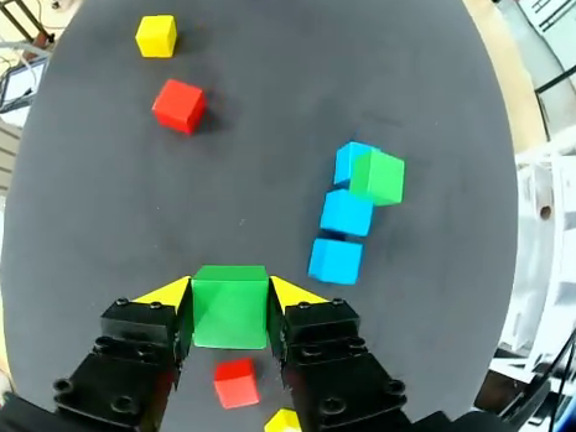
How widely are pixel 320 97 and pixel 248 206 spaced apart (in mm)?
119

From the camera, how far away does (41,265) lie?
0.512ft

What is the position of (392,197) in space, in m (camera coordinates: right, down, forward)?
(0.070, -0.011, 0.166)

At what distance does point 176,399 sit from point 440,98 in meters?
0.42

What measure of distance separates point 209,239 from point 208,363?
10.8cm

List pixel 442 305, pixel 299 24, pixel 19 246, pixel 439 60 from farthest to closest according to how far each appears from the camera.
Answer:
1. pixel 439 60
2. pixel 442 305
3. pixel 299 24
4. pixel 19 246

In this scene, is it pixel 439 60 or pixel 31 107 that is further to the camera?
pixel 439 60

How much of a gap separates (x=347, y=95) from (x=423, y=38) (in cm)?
18.4

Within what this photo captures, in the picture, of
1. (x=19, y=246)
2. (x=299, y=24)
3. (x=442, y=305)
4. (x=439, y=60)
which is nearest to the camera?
(x=19, y=246)

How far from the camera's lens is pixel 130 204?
180 mm

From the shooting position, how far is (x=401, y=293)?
23.0 cm

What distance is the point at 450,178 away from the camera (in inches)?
9.87

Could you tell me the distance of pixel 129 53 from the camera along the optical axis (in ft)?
0.59

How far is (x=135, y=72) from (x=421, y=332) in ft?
1.27

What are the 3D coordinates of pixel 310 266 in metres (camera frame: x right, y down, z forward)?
(0.018, 0.040, 0.206)

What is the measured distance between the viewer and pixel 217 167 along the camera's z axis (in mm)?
197

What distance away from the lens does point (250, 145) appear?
0.20m

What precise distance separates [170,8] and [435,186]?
0.34 m

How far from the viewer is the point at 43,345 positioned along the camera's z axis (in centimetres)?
15.0

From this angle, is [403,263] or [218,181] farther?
[403,263]

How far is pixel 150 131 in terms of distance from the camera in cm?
18.5

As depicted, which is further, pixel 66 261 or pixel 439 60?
pixel 439 60

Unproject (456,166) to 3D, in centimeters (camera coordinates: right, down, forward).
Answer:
(19.8, -4.9, 25.5)
